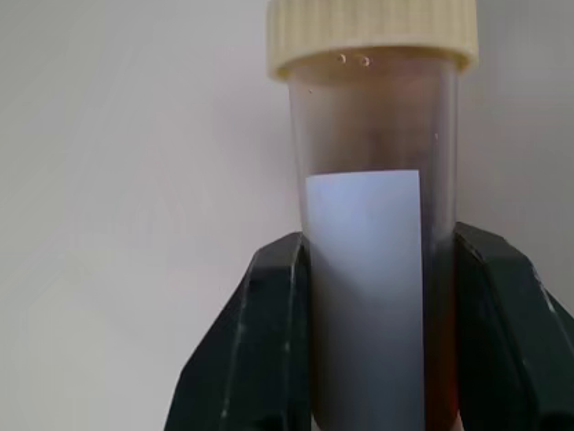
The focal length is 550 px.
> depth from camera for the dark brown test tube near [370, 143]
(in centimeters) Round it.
About 8 cm.
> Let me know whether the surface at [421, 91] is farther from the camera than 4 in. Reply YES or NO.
NO.
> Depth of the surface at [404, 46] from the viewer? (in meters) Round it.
About 0.07 m.
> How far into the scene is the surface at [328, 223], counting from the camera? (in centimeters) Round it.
About 8 cm.
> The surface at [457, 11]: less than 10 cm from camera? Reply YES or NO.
YES.
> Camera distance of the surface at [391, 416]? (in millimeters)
About 75 mm.
